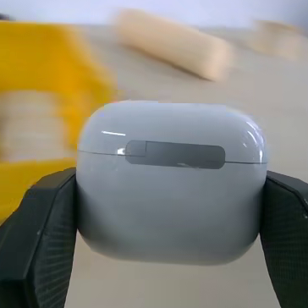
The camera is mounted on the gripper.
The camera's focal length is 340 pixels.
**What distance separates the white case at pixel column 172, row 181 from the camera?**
~8.6 centimeters

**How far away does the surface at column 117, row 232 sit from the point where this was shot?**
~8.7 centimeters

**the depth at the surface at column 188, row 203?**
~8.7 centimeters

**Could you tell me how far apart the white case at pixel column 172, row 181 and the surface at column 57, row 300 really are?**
~3.9 centimeters

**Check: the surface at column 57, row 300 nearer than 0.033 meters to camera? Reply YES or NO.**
NO

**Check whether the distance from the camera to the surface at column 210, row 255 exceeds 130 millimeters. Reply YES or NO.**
NO

